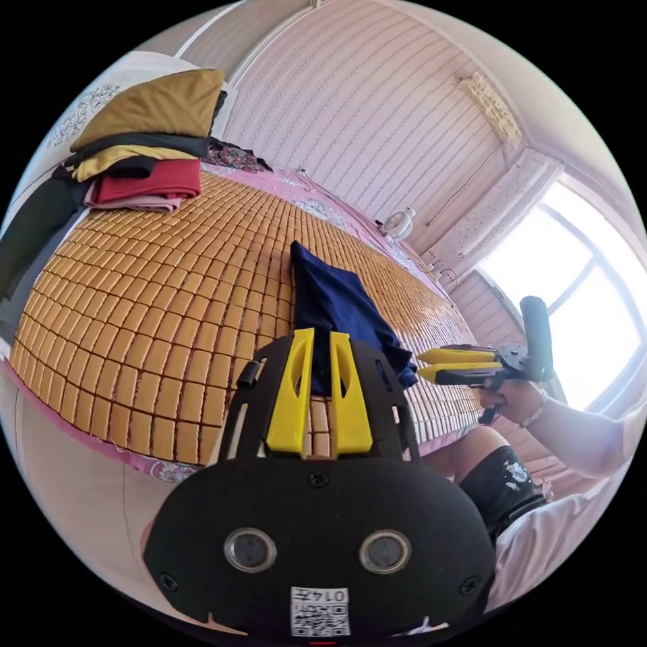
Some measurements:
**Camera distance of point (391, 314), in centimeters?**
59.7 cm

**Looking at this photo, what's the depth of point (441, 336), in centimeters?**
79.4 cm

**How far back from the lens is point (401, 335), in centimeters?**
55.3 cm

